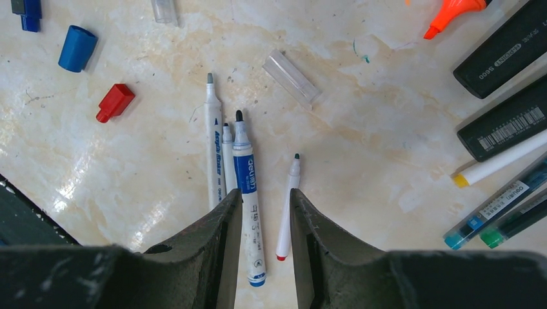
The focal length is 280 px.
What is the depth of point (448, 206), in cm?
18.8
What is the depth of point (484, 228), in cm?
18.4
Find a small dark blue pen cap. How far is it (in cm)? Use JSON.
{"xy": [80, 41], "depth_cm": 20.0}
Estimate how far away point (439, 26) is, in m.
0.15
